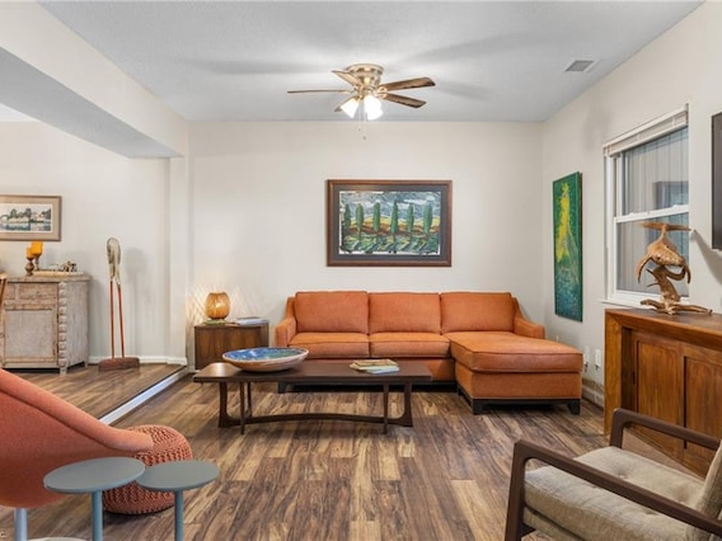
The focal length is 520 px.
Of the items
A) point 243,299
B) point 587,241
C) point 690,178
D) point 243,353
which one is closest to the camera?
point 690,178

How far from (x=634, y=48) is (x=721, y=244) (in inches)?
63.7

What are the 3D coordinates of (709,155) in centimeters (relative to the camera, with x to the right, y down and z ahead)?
(195, -64, 289)

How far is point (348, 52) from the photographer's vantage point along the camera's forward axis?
3.65 metres

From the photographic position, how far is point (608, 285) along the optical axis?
165 inches

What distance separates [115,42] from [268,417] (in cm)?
275

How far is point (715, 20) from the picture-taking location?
2856mm

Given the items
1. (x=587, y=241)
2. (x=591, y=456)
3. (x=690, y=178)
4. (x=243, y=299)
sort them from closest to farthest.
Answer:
(x=591, y=456), (x=690, y=178), (x=587, y=241), (x=243, y=299)

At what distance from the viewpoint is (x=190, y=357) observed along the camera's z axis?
557cm

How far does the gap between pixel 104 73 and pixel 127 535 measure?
10.1ft

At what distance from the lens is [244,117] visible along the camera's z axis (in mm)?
5366

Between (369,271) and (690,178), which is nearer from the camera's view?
(690,178)

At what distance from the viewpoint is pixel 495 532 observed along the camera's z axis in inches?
87.6

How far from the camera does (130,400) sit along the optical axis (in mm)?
4097

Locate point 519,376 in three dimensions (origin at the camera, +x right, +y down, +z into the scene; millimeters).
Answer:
(1222, 819, 4010)

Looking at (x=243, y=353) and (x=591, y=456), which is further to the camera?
(x=243, y=353)

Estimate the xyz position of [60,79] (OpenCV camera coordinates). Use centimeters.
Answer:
(-184, -117, 322)

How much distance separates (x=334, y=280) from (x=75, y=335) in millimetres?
2652

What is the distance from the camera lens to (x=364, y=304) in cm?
531

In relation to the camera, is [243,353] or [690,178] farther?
[243,353]

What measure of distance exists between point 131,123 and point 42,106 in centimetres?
68

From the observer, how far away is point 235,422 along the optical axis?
146 inches

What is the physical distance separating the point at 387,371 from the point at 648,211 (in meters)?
2.21
